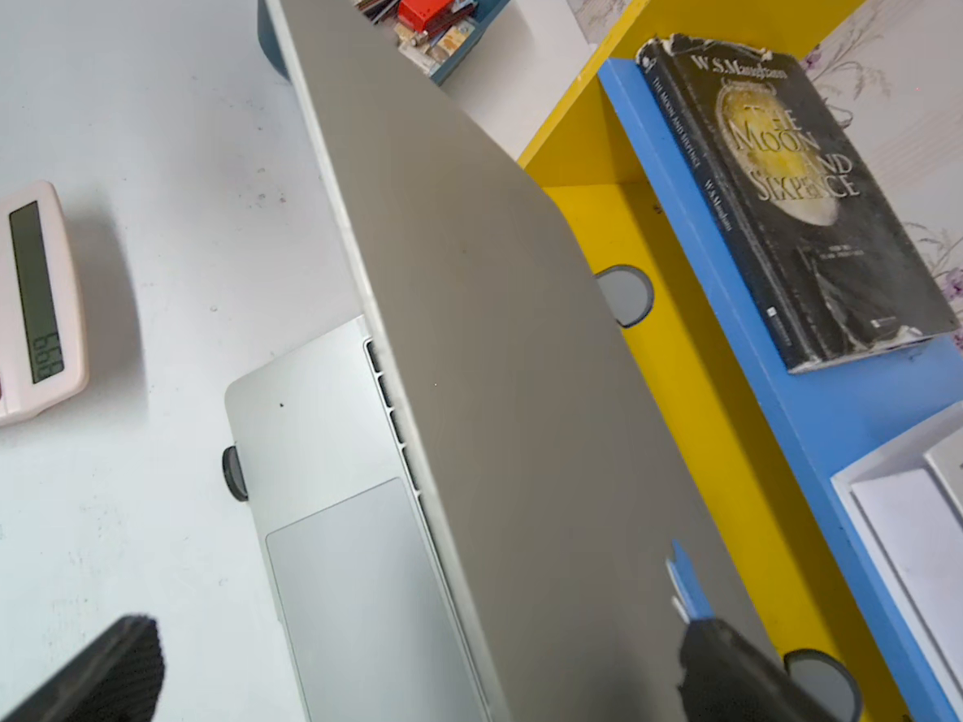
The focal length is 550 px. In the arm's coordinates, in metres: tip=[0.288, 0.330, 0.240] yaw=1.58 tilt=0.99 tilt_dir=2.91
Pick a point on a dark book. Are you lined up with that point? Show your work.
Dark book: at (845, 291)
Where the gripper would land if lowered straight down: (260, 640)
Offset right in the picture: about 0.291 m
Offset up in the picture: about 0.171 m
Picture right, in the arm's axes = (cos(yaw), sin(yaw)) = (cos(1.58), sin(1.58)) = (-0.009, 1.000)
Picture up, in the arm's axes = (-sin(yaw), cos(yaw)) = (-1.000, -0.009)
Move = offset right * picture right + offset up * picture up = 0.291 * (-0.009, 1.000) + 0.171 * (-1.000, -0.009) = (-0.174, 0.289) m
New position = tip + move = (0.288, 0.330) + (-0.174, 0.289) = (0.114, 0.619) m
Distance to move = sqrt((-0.174)^2 + 0.289^2) = 0.337 m
Lined up (within 0.02 m)? 0.337 >= 0.02, so no
